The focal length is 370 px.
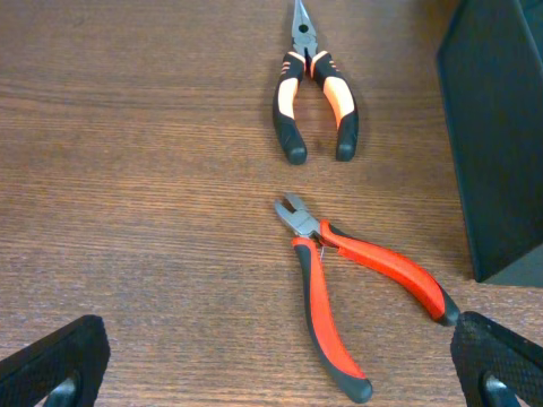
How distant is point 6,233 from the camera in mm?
216

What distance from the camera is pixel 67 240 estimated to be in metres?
0.21

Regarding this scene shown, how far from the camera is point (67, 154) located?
243 mm

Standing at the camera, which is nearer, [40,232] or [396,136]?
[40,232]

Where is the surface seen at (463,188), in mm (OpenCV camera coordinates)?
(116, -9, 218)

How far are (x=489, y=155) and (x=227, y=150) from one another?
153mm

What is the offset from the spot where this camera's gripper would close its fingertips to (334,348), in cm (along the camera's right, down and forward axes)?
(2.7, 3.3, 7.2)

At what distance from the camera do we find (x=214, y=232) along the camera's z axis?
21.1 cm

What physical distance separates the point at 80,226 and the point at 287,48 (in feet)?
0.65

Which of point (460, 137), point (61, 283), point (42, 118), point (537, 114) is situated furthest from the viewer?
point (42, 118)

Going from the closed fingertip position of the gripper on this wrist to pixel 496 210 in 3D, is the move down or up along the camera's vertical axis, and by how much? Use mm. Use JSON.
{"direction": "up", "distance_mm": 30}

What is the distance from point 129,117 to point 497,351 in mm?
250

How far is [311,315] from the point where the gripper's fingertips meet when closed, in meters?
0.09

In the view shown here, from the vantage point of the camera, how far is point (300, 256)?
0.641ft

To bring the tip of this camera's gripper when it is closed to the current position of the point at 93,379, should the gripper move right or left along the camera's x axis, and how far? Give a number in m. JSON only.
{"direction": "left", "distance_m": 0.045}

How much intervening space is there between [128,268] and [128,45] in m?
0.19

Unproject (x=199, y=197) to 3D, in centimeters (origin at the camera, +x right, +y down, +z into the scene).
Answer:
(-4.3, -0.4, 22.3)

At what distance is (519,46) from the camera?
0.559 feet

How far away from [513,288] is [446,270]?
35 mm

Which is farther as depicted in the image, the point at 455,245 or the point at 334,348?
the point at 455,245

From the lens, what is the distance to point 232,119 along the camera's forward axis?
0.25 metres

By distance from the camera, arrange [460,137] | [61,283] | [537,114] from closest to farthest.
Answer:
[537,114], [61,283], [460,137]

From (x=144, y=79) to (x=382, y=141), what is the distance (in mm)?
179

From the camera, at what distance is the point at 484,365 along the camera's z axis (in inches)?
3.15

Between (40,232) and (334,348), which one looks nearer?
(334,348)

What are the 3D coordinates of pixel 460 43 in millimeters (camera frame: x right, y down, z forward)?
(123, -104, 233)

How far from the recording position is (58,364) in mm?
77
